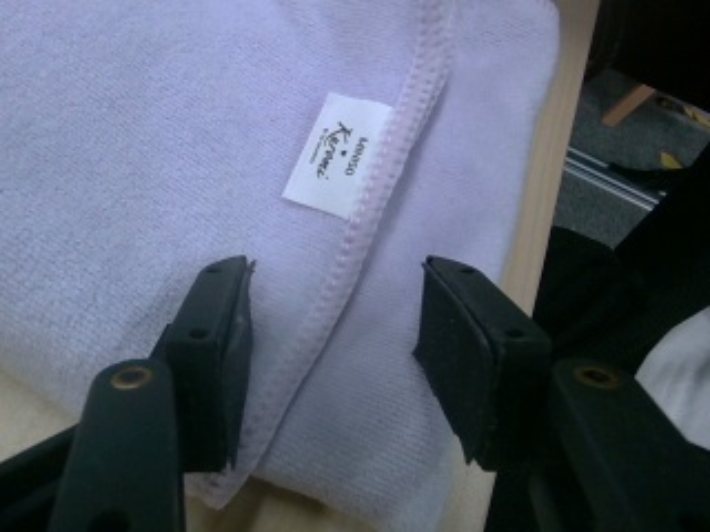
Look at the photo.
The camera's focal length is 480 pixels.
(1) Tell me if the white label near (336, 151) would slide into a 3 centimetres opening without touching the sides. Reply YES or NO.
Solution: YES
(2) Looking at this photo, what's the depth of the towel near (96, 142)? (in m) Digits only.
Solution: 0.125
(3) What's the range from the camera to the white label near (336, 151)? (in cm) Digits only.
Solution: 13.8
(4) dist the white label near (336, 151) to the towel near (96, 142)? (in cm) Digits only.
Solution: 6.5
